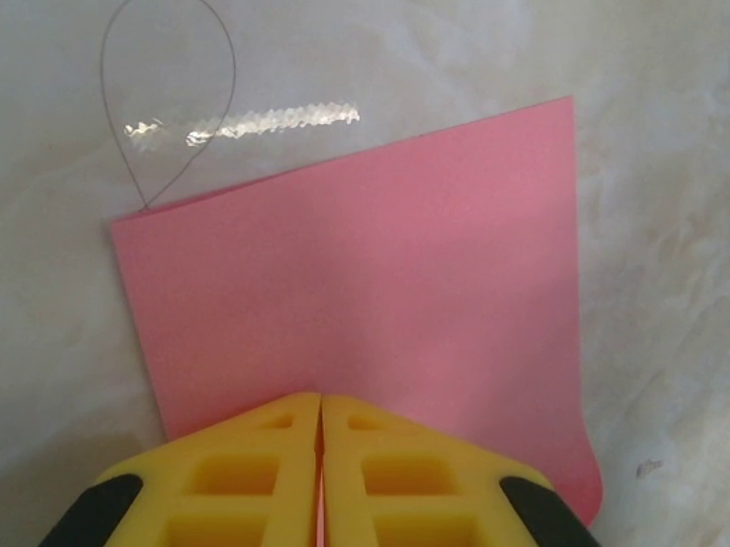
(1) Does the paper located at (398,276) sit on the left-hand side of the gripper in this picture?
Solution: nope
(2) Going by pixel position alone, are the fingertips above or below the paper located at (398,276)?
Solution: below
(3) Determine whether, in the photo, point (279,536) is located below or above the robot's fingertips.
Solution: below
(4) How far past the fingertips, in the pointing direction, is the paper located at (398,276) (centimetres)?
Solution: 1.4 cm
